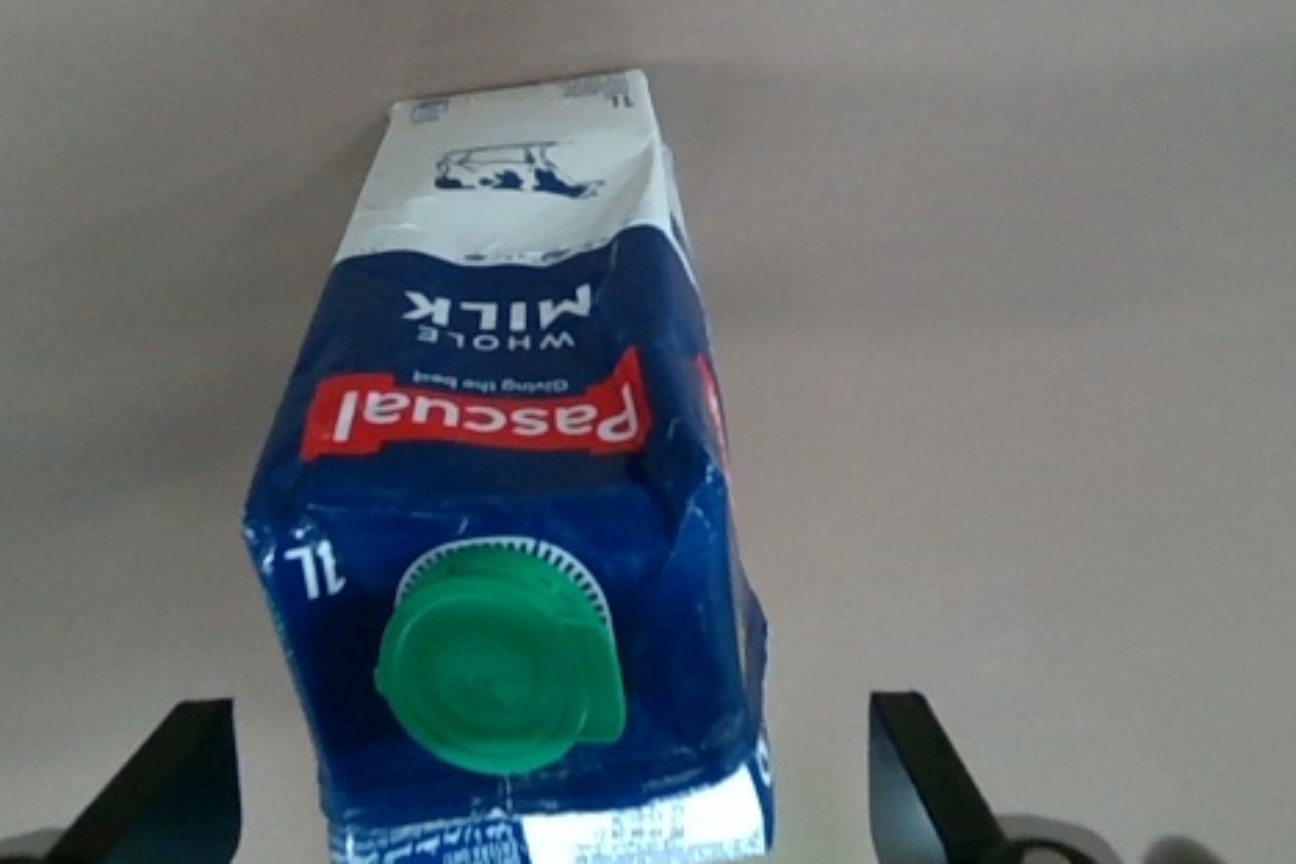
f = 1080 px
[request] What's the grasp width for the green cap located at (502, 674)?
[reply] Roughly 0.034m.
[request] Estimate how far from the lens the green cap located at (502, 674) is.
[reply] It's roughly 0.146m from the lens.
